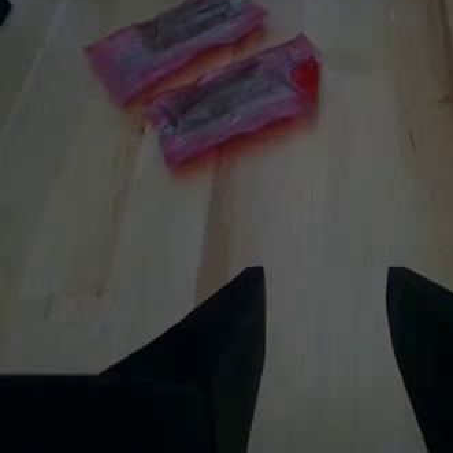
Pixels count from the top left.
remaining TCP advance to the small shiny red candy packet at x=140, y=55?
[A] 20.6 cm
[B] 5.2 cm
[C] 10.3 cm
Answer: [A]
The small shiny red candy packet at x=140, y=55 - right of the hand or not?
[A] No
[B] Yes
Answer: [A]
